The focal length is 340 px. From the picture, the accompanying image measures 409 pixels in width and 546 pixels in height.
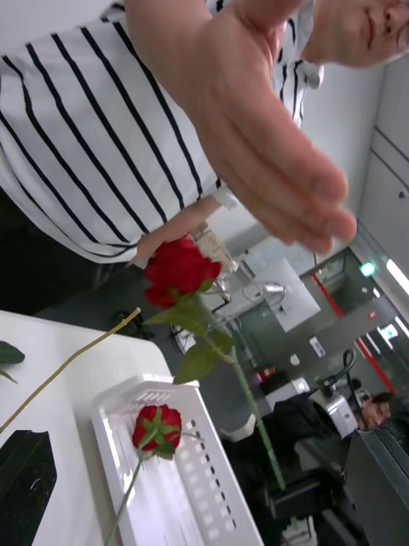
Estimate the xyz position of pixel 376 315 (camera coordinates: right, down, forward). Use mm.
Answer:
(2431, 589, 4657)

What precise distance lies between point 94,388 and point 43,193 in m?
0.369

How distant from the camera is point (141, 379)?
58.4 cm

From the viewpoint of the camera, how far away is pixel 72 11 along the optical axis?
4.771ft

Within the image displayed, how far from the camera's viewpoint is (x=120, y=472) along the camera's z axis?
51.6 cm

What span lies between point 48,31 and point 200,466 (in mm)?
1809

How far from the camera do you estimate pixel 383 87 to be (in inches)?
114.29

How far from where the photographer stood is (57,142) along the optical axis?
0.536 m

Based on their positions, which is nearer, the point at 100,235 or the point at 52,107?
the point at 52,107

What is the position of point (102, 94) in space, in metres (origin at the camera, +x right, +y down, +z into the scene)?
(-0.157, -0.281, 0.519)

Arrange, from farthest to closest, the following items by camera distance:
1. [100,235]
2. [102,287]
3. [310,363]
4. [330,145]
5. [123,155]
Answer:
1. [310,363]
2. [330,145]
3. [102,287]
4. [100,235]
5. [123,155]

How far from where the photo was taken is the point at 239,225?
11.529 ft

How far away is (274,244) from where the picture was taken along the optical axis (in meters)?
3.996

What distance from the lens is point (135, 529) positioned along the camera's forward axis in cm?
47.3

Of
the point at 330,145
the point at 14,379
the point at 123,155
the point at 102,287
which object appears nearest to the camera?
the point at 14,379

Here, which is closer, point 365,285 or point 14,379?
point 14,379

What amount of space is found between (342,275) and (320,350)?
1206 mm

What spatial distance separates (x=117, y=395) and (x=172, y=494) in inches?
9.93

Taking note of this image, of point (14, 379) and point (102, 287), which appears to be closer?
point (14, 379)

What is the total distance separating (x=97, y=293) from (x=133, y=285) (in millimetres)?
698

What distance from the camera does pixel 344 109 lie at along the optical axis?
9.538 feet

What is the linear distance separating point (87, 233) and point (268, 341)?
470.9 cm

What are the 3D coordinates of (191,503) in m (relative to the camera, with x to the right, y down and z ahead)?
(-0.023, 0.473, 0.678)
